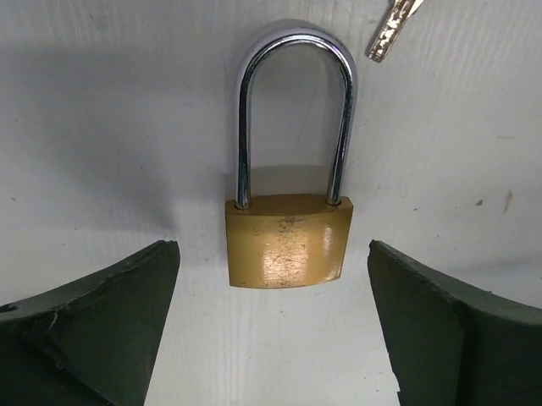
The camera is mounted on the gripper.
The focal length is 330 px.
Of the small key at (398, 20) and the padlock at (286, 238), the one with less distance to the fingertips is the padlock.
